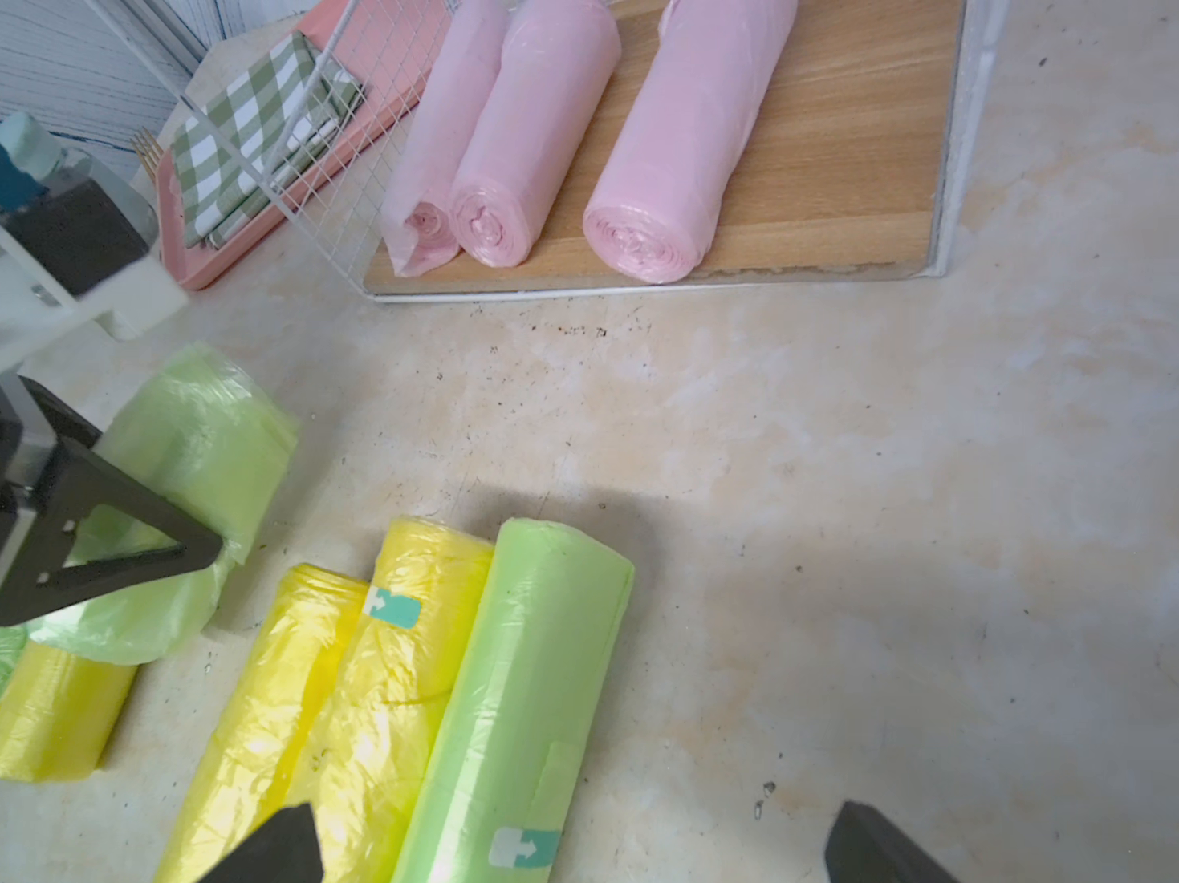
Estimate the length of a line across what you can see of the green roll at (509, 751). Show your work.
Actual size ≈ 4.6 cm
Edge pixels: (439, 730), (577, 773)
Size in the image = √((577 − 439)² + (773 − 730)²) = 145 px
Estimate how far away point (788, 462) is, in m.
0.201
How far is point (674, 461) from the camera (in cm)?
21.9
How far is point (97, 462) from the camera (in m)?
0.196
